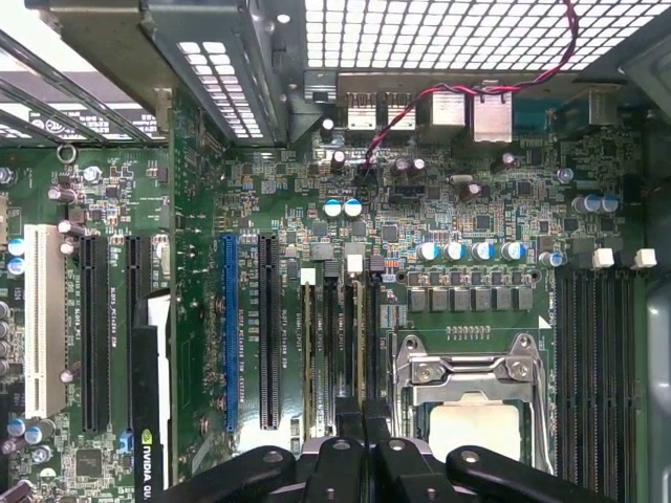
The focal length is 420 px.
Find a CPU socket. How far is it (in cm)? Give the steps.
Pixel: (477, 420)
Edges: (394, 402), (546, 402)
Apparent size = 546 - 394 = 152 px
Actual size ~ 7.3 cm
Depth = focal length * actual size / apparent size = 420 * 7.3 / 152 = 20.2 cm
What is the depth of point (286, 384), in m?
0.198
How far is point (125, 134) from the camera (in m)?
0.184
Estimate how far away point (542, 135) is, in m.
0.205
